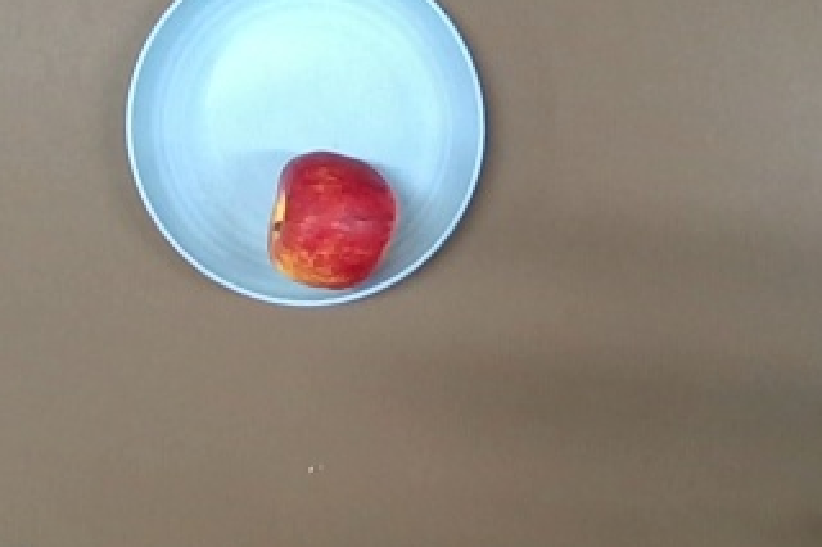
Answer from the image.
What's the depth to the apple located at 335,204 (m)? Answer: 0.506m, roughly.
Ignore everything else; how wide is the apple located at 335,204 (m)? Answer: About 0.061m, judging by the image.
